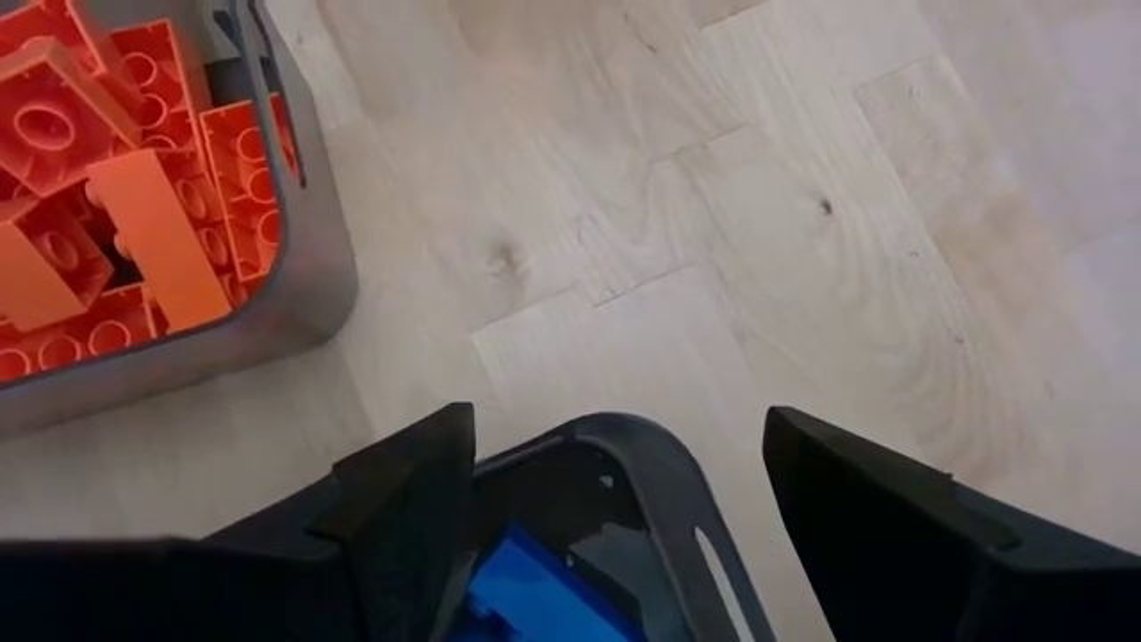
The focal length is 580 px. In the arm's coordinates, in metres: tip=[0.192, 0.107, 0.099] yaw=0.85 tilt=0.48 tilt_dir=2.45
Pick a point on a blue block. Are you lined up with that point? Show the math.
Blue block: pixel (533, 580)
Going straight down, the gripper lands at: (607, 410)
Gap right in the picture: about -0.025 m
Gap up in the picture: about -0.051 m
Picture right, in the arm's axes = (cos(yaw), sin(yaw)) = (cos(0.85), sin(0.85)) = (0.660, 0.751)
Picture up, in the arm's axes = (-sin(yaw), cos(yaw)) = (-0.751, 0.660)
Move = gap right * picture right + gap up * picture up = -0.025 * (0.660, 0.751) + (-0.051) * (-0.751, 0.660) = (0.022, -0.052) m
Goal = tip + move = (0.192, 0.107) + (0.022, -0.052) = (0.214, 0.055) m
Distance to move = sqrt(0.022^2 + (-0.052)^2) = 0.056 m
Lined up (within 0.02 m)? 0.056 >= 0.02, so no
